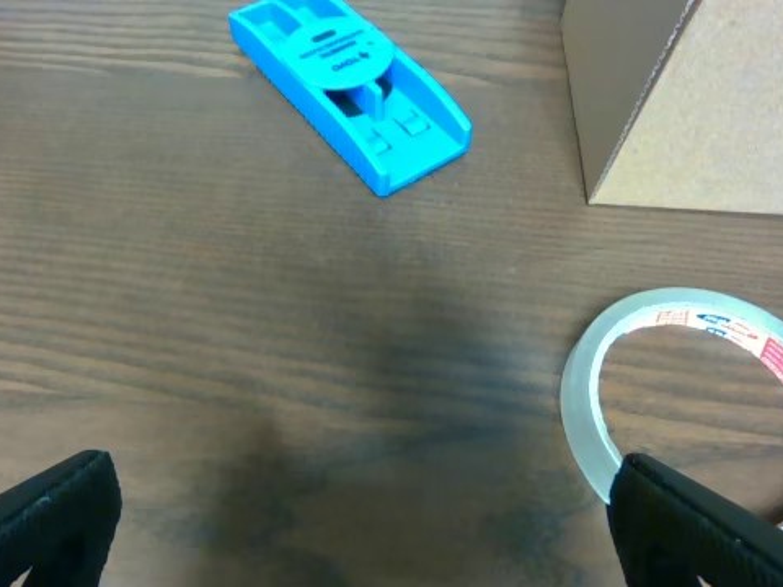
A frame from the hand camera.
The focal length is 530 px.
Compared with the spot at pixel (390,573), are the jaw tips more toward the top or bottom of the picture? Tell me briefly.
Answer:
The jaw tips are nearer the top of the picture than the spot at pixel (390,573).
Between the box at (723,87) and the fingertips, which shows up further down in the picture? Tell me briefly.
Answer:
The fingertips are further down in the picture.
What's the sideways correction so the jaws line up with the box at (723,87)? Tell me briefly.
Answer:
0.120 m to the right or so.
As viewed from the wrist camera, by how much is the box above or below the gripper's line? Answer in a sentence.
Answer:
I'd say 0.058 m up.
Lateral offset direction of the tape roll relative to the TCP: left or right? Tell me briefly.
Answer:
Right, no doubt.
